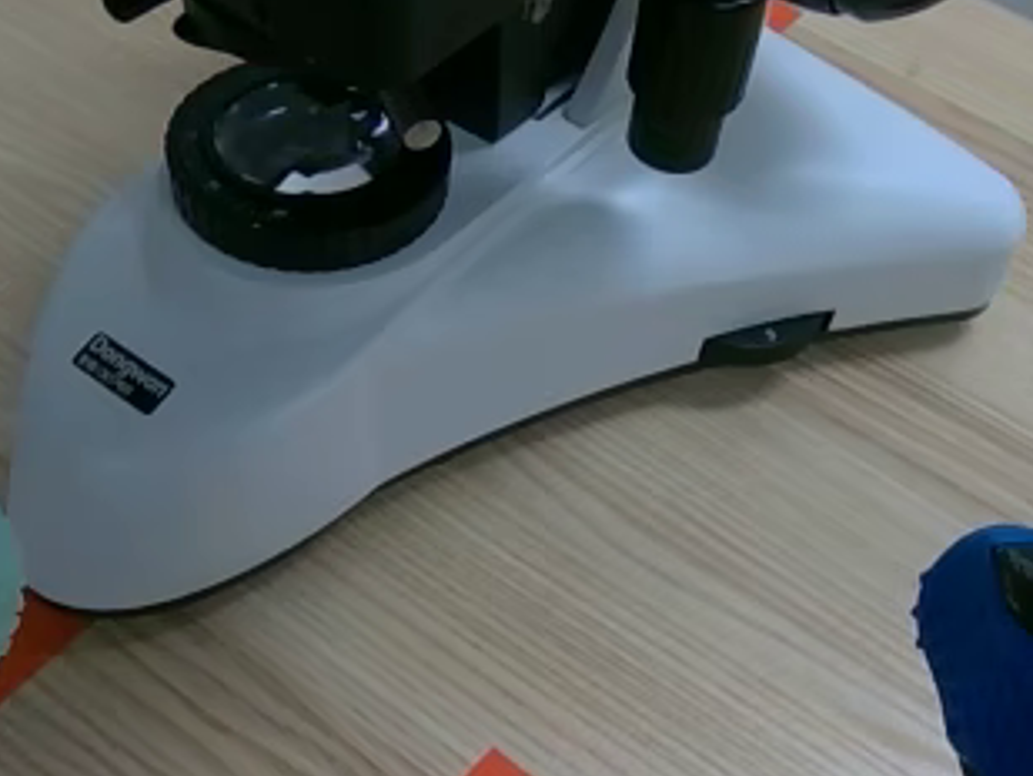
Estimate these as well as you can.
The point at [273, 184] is three inches above the table.
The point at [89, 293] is two inches above the table.
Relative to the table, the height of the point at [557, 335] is two inches.
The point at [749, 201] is two inches above the table.
